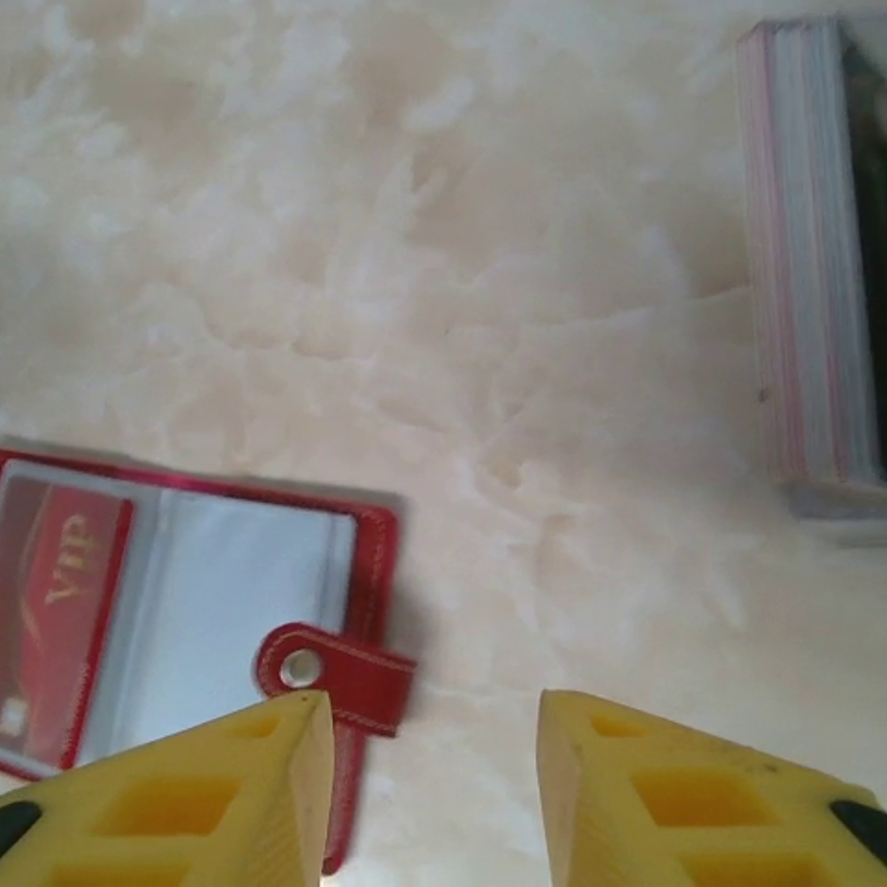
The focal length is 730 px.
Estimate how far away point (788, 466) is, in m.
0.12
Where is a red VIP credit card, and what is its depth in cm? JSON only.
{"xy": [50, 555], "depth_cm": 23.6}
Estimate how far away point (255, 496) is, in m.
0.23
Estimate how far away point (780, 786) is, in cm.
6.6
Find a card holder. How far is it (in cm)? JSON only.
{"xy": [128, 599], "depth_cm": 23.0}
